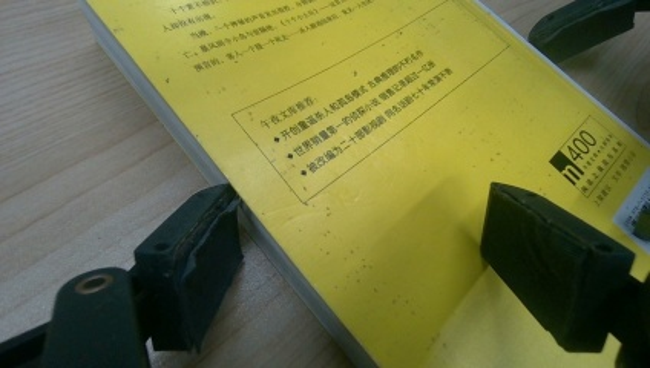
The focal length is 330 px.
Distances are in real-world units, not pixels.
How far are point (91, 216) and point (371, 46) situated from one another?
109 millimetres

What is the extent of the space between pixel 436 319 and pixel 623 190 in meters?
0.085

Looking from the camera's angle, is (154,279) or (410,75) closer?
(154,279)

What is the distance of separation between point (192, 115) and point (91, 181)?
4.8 centimetres

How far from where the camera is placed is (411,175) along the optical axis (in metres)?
0.098

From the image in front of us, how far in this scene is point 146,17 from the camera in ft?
0.321

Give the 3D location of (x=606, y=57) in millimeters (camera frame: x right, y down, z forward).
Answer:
(154, -70, 181)

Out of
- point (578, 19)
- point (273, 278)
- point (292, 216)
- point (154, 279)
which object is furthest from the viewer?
point (578, 19)

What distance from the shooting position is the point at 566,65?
0.567 feet

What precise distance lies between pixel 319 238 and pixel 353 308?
0.061 ft

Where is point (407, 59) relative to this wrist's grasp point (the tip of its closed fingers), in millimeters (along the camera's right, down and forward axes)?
(20, -53, 7)

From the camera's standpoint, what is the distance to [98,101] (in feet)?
0.388

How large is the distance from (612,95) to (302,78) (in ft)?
0.553

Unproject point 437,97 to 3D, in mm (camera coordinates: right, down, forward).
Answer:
(39, -30, 115)

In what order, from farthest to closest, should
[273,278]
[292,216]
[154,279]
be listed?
[273,278]
[292,216]
[154,279]

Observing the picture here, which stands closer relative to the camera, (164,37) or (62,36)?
(164,37)

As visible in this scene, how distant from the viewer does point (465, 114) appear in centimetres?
11.5

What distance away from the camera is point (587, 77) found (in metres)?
0.172

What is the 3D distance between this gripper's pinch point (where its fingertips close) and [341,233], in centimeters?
2.9

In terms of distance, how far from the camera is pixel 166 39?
97 millimetres

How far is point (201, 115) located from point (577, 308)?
95 mm

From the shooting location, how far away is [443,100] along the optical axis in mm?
115

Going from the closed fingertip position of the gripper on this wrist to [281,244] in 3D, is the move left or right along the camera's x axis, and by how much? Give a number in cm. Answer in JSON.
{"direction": "left", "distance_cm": 2.0}

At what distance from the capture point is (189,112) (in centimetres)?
8.9

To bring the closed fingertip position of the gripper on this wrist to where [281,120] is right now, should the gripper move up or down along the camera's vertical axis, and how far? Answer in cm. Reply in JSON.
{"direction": "up", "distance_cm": 2.6}

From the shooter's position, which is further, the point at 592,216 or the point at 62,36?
the point at 62,36

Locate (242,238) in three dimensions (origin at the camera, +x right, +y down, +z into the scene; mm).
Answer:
(-24, 16, 98)
